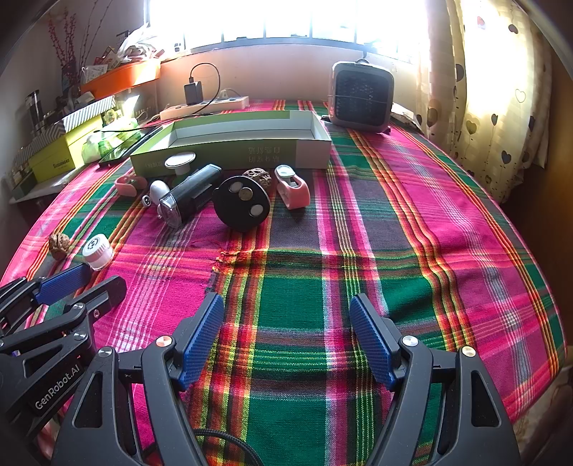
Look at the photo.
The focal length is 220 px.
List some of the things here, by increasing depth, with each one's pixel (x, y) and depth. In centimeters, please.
black flashlight: [176, 207], 15.7 cm
black round disc: [240, 202], 16.6 cm
walnut: [259, 175], 18.4 cm
pink plastic ring: [128, 185], 19.9 cm
green cardboard box: [251, 160], 22.7 cm
gray portable heater: [361, 94], 30.6 cm
black charger: [193, 93], 46.5 cm
white power strip: [182, 110], 48.0 cm

